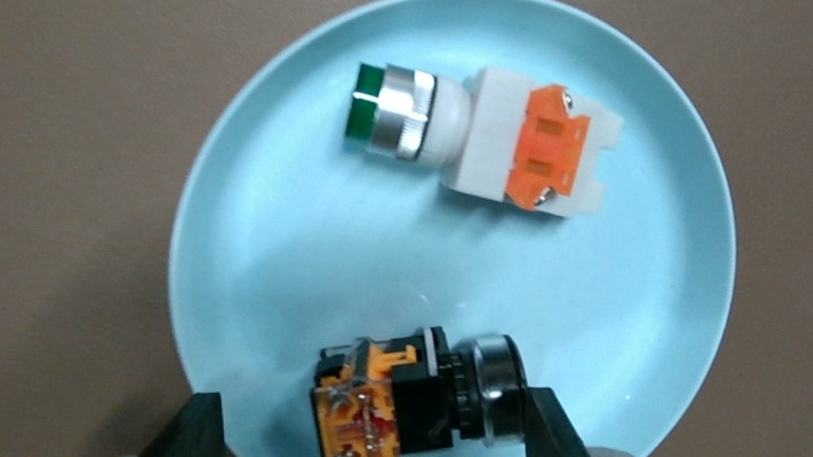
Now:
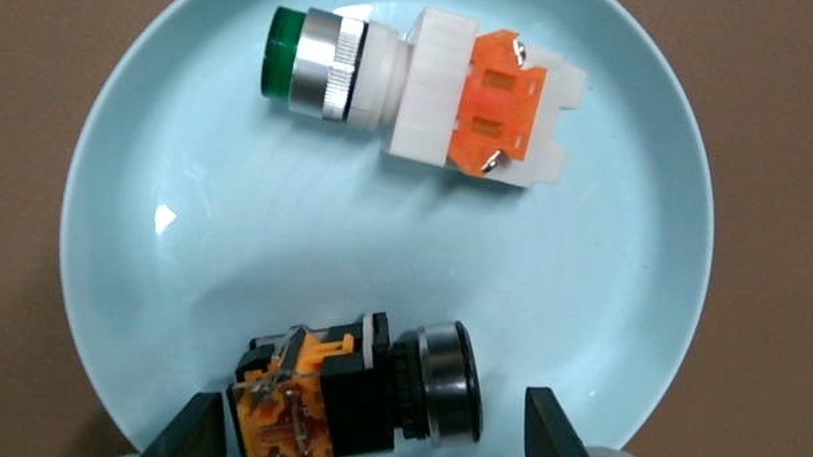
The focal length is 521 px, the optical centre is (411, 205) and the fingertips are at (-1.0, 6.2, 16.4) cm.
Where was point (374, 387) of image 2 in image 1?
[438, 393]
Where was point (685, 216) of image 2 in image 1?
[709, 243]
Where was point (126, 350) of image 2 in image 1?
[216, 357]
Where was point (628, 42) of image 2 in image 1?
[659, 89]
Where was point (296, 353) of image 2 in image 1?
[365, 362]
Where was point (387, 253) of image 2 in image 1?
[442, 274]
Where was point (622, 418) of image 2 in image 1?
[654, 421]
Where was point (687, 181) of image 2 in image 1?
[712, 212]
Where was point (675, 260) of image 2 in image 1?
[700, 283]
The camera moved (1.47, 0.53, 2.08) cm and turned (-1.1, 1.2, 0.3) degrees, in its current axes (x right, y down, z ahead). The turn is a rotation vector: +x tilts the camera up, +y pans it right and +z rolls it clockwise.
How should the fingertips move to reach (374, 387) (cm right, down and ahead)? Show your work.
In image 1: (438, 393)
Lens distortion: small
Corrected for the turn = (438, 393) rotated by (1.1, -1.2, -0.3) degrees = (428, 381)
Shift in x = 428 − 374 = 54 px
Pixels from centre = 428 − 411 = 17 px
Depth = (focal length × move right − pixels from centre × move ahead) / shift = (521 × 1.47 − 17 × 2.08) / 54 = (765.87 − 35.36) / 54 = 730.51 / 54 = 13.5 cm
Right of the camera = (x − centre x) × depth / focal length = (374 − 411) × 13.5 / 521 = -1.0 cm
Down from the camera = (y − centre y) × depth / focal length = (387 − 205) × 13.5 / 521 = 4.7 cm
Offset = (right, down, depth) − fingertips = (-1.0, 4.7, 13.5) − (-1.0, 6.2, 16.4) = (0.0, -1.5, -2.9) cm
Is that point where the fingertips would close? maybe
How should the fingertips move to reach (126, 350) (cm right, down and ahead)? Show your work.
In image 1: (216, 357)
Lens distortion: small
Corrected for the turn = (216, 357) rotated by (1.1, -1.2, -0.3) degrees = (205, 348)
Shift in x = 205 − 126 = 79 px
Pixels from centre = 205 − 411 = -206 px
Depth = (focal length × move right − pixels from centre × move ahead) / shift = (521 × 1.47 − (-206) × 2.08) / 79 = (765.87 − (-428.48)) / 79 = 1194.35 / 79 = 15.1 cm
Right of the camera = (x − centre x) × depth / focal length = (126 − 411) × 15.1 / 521 = -8.3 cm
Down from the camera = (y − centre y) × depth / focal length = (350 − 205) × 15.1 / 521 = 4.2 cm
Offset = (right, down, depth) − fingertips = (-8.3, 4.2, 15.1) − (-1.0, 6.2, 16.4) = (-7.3, -2.0, -1.3) cm
Is that point where the fingertips would close? no
